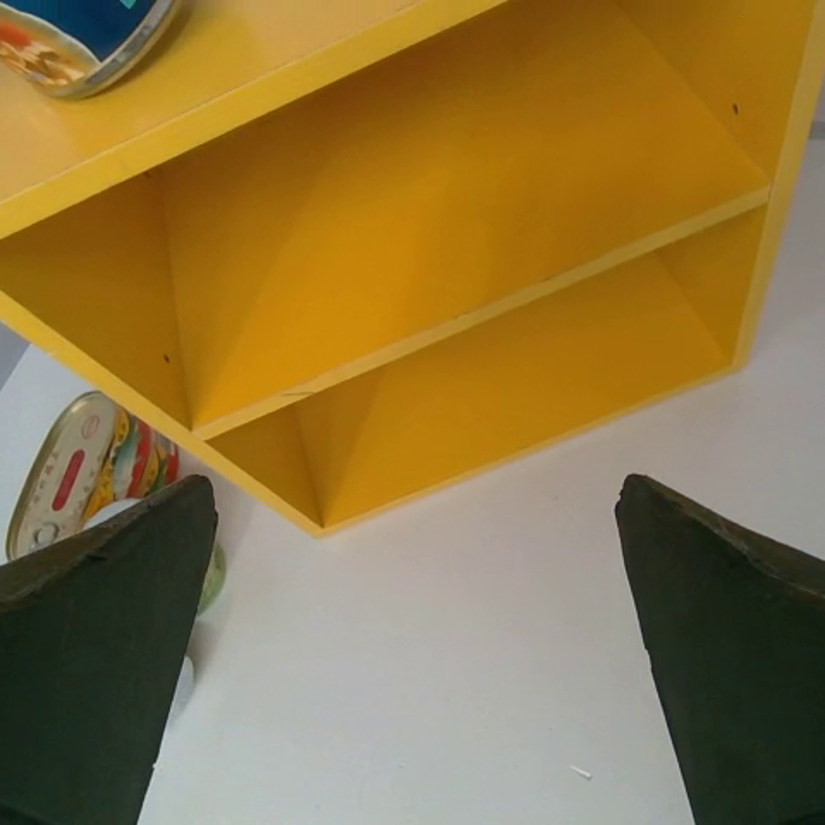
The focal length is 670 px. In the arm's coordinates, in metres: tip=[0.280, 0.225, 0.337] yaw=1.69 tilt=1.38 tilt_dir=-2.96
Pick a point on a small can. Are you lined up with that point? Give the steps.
Small can: pixel (102, 456)
Going straight down, the gripper lands at: (559, 663)
Offset right in the image: about -0.324 m
Offset up in the image: about 0.151 m
Image right, in the arm's axes = (cos(yaw), sin(yaw)) = (cos(1.69), sin(1.69)) = (-0.119, 0.993)
Image up, in the arm's axes = (-sin(yaw), cos(yaw)) = (-0.993, -0.119)
Move = offset right * image right + offset up * image up = -0.324 * (-0.119, 0.993) + 0.151 * (-0.993, -0.119) = (-0.111, -0.340) m
New position = tip + move = (0.280, 0.225) + (-0.111, -0.340) = (0.169, -0.115) m
Distance to move = sqrt((-0.111)^2 + (-0.340)^2) = 0.358 m
Lined up (within 0.02 m)? 0.358 >= 0.02, so no
